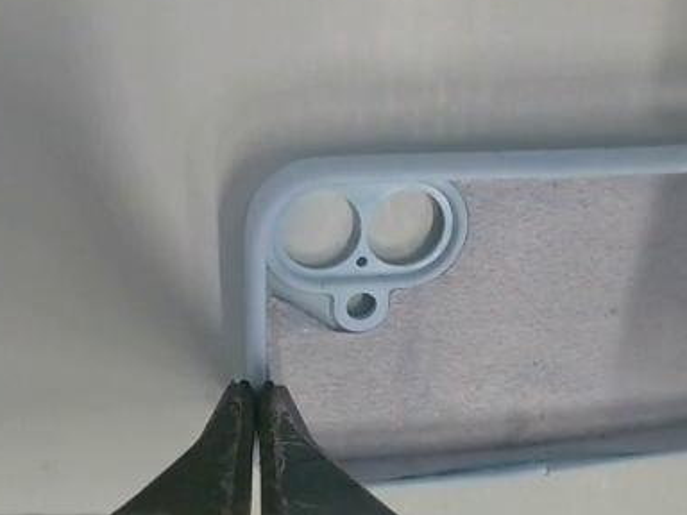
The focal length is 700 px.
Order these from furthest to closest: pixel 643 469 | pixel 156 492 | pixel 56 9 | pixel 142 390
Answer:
pixel 643 469
pixel 142 390
pixel 56 9
pixel 156 492

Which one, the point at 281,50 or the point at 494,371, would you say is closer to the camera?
the point at 281,50

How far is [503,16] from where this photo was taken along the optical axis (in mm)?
136

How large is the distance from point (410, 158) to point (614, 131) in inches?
1.74

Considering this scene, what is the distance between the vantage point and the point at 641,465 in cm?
18.5

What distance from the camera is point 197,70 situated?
0.411ft

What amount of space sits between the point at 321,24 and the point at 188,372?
0.07 m

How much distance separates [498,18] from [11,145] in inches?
3.64

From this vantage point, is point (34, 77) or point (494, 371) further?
point (494, 371)

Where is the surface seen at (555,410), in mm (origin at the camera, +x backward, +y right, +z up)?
(-171, 51, -37)

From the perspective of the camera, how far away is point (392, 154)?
0.14m

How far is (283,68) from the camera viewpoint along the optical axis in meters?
0.13

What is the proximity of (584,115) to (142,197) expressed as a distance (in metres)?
0.09

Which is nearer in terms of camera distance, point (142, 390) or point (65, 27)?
point (65, 27)

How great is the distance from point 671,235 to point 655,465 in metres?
0.07

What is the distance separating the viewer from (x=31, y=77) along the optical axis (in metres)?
0.12

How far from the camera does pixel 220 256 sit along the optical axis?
0.14 m

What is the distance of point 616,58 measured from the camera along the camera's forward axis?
0.14 meters

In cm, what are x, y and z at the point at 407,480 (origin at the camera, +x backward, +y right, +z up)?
(-16.6, 1.5, -5.3)

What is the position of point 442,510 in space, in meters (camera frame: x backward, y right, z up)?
(-0.175, 0.025, -0.064)

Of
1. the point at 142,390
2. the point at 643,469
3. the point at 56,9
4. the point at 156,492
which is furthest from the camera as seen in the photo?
the point at 643,469

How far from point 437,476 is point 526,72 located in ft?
0.30

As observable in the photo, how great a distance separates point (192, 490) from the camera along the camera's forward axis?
0.09 metres
